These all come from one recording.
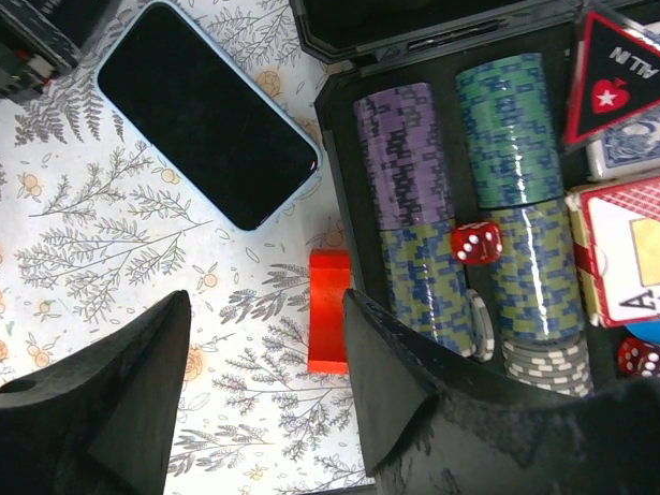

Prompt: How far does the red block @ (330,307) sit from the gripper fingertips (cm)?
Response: 15.7

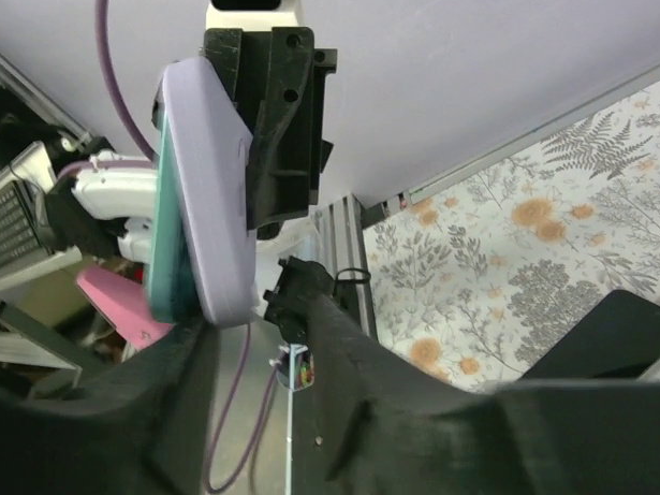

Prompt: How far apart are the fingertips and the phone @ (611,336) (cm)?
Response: 41.6

